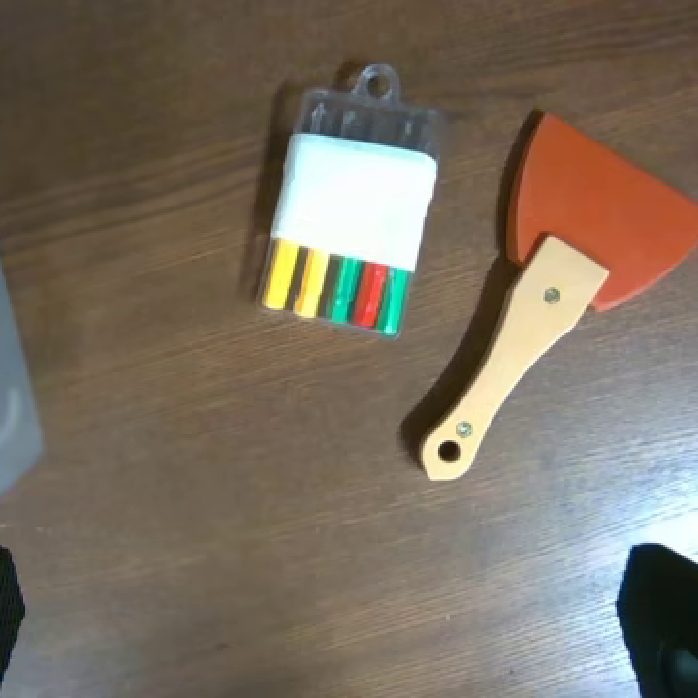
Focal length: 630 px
> Operator question: how far should I jog the arm left/right and up/down to center on the white label @ (357, 190)? Reply in plain English.
Aligning the claw with the white label @ (357, 190) in the tool frame takes 0.021 m to the right and 0.015 m up.
> From the fingertips, how far forward (along the gripper axis) is the white label @ (357, 190)? Reply in plain English.
The forward offset of the white label @ (357, 190) from the gripper's fingertips along the tool axis is 0.230 m.
